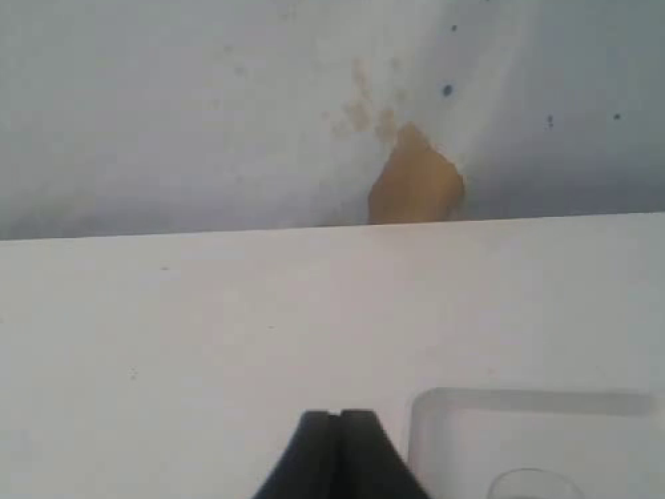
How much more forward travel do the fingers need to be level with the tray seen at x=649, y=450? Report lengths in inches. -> about 8.8 in
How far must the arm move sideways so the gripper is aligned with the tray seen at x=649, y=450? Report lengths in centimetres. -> right by 18.6 cm
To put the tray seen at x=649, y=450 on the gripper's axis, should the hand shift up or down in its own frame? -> down
